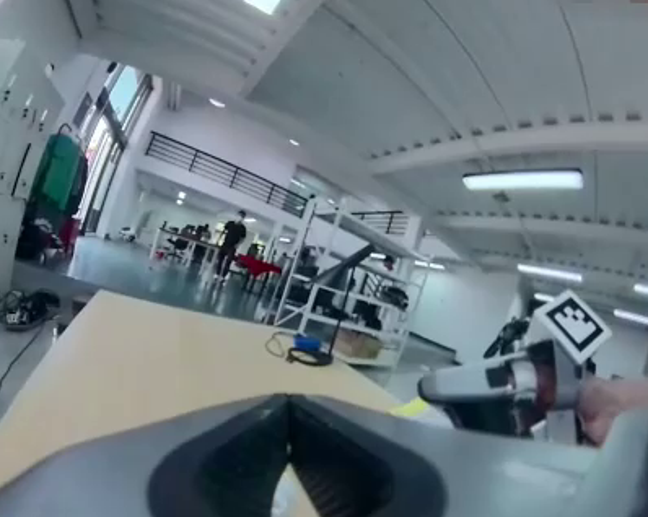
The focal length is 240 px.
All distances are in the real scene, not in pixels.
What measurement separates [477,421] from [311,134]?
3.115 meters

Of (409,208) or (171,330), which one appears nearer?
(171,330)

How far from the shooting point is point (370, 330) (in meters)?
3.202

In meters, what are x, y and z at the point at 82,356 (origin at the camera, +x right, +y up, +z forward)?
(-0.481, -0.194, 0.326)

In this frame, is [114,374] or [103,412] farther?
[114,374]

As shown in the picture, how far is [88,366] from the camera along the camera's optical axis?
314 millimetres

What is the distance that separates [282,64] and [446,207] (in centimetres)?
324.3

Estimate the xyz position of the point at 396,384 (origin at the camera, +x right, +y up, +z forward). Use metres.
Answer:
(1.051, -1.731, 3.156)

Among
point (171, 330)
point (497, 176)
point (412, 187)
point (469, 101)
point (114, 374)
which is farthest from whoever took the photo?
point (412, 187)

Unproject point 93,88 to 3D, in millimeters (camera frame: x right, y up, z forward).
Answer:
(-2780, 2277, 1957)

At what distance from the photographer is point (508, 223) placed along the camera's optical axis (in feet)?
11.091

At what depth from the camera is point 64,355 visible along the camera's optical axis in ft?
0.970

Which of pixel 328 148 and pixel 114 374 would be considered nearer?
pixel 114 374

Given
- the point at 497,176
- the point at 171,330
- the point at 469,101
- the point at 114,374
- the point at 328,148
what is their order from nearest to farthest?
the point at 114,374 → the point at 171,330 → the point at 469,101 → the point at 497,176 → the point at 328,148

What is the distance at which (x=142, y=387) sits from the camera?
353 millimetres

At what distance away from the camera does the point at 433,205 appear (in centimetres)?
407.5

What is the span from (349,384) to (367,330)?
2.512m

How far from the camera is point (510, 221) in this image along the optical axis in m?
3.358

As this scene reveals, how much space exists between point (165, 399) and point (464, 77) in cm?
248.3

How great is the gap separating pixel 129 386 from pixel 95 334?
0.726 ft

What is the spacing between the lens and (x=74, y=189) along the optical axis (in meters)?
1.863

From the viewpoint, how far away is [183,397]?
389 millimetres

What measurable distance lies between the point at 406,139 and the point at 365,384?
267.4 centimetres
